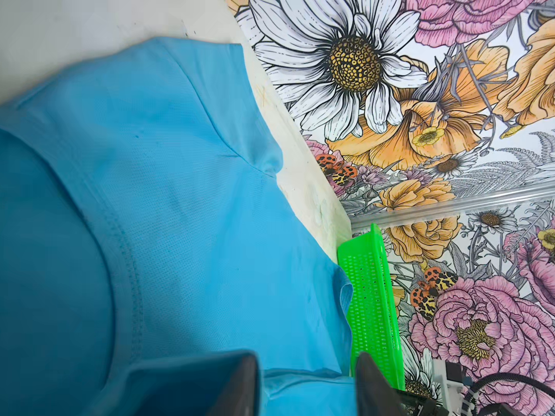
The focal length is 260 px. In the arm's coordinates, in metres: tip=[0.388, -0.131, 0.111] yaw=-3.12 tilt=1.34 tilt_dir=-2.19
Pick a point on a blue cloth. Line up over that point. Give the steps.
Blue cloth: pixel (127, 236)
Where the gripper would land: (114, 365)
Gap right in the image ≈ -0.012 m (measured parallel to the ground, though from here the point appears right of the landing spot)
Gap up in the image ≈ 0.061 m
Image right, in the arm's axes = (cos(yaw), sin(yaw)) = (cos(-3.12), sin(-3.12)) = (-1.000, -0.022)
Image up, in the arm's axes = (-sin(yaw), cos(yaw)) = (0.022, -1.000)
Move = gap right × image right + gap up × image up = -0.012 × (-1.000, -0.022) + 0.061 × (0.022, -1.000) = (0.013, -0.061) m
Goal = tip + move = (0.388, -0.131) + (0.013, -0.061) = (0.401, -0.192) m
Distance to move = √(0.013² + (-0.061)²) = 0.062 m
Already lined up (within 0.02 m)? 0.062 ≥ 0.02, so no
